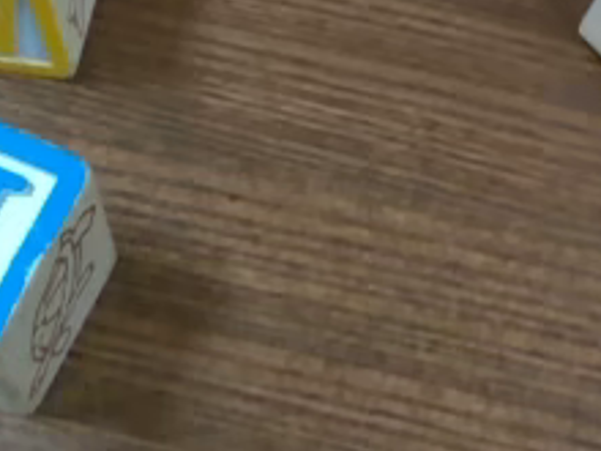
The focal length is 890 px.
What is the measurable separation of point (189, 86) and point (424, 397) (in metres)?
0.066

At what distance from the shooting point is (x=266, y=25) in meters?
0.162

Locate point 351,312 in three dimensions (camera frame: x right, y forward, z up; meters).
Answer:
(0.008, 0.141, -0.014)

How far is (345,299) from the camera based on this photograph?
0.466 ft

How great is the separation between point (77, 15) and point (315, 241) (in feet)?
0.181

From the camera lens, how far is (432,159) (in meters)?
0.154

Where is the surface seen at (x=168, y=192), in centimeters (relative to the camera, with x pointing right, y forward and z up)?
(-2.2, 14.7, 0.5)

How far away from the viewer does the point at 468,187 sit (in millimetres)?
152

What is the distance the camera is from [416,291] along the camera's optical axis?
144 millimetres

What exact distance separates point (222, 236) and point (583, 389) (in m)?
0.060

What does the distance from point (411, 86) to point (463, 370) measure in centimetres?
5.1

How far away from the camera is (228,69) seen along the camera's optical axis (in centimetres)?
15.8

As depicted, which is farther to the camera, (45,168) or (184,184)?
(184,184)

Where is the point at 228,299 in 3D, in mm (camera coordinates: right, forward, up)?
(-12, 140, -12)

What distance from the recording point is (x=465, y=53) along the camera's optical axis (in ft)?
0.534

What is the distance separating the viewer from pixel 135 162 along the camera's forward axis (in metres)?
0.149

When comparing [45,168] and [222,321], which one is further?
[222,321]

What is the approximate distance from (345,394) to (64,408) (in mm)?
43

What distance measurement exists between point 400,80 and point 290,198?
0.030 metres

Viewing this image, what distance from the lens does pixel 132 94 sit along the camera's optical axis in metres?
0.154
